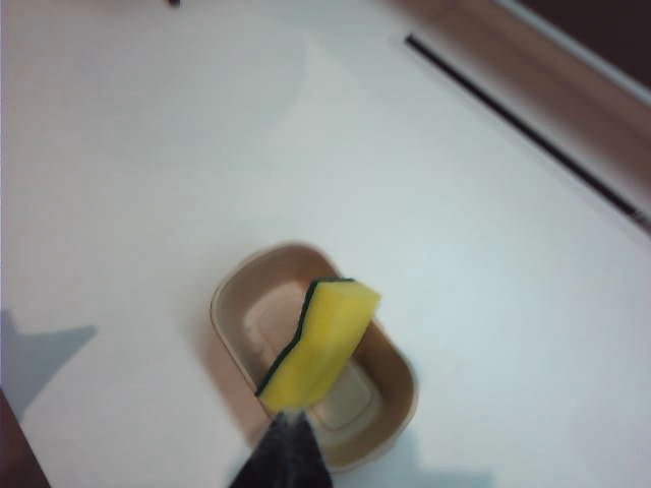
Q: how long is the sponge
Report lengths in inches. Just the number.
A: 4.1
Q: So how far away from us is the sponge in this picture? Report lengths in inches. Just the number.
A: 12.7
